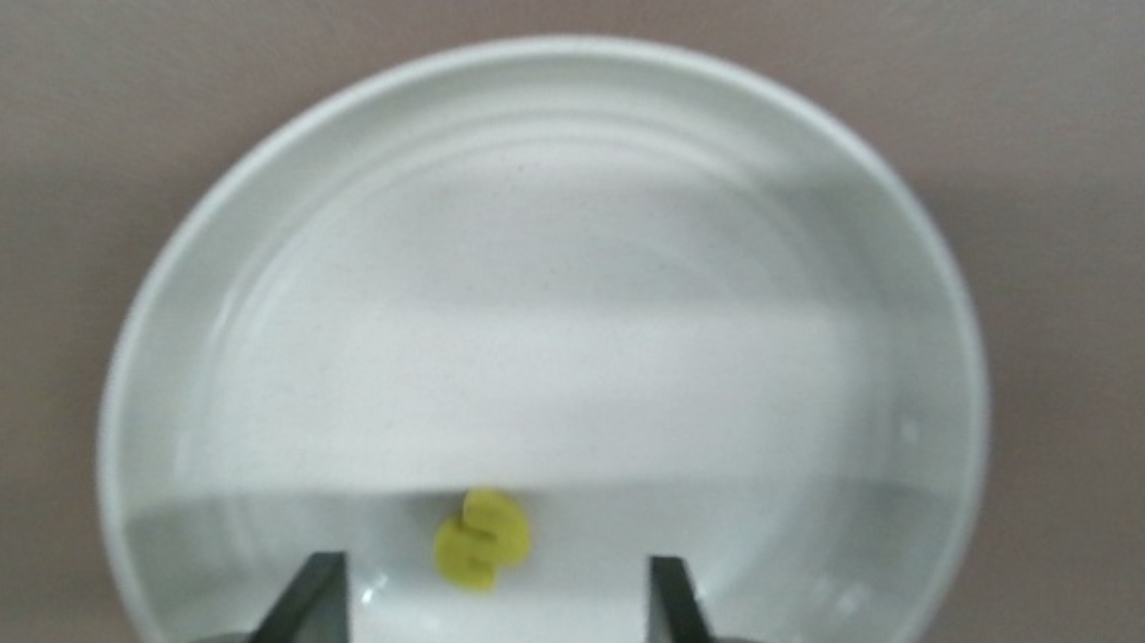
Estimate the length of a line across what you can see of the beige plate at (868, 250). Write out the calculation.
Actual size ≈ 19.6 cm
Edges: (100, 413), (988, 413)
Size in the image = 988 - 100 = 888 px
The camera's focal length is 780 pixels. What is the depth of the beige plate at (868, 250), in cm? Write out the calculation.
Distance = focal length × actual size / size in the image = 780 × 19.6 / 888 = 17.2 cm
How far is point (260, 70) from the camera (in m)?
0.168
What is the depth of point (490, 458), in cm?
19.2
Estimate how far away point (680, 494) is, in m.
0.200
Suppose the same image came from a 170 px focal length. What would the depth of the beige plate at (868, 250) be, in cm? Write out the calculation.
Distance = focal length × actual size / size in the image = 170 × 19.6 / 888 = 3.8 cm
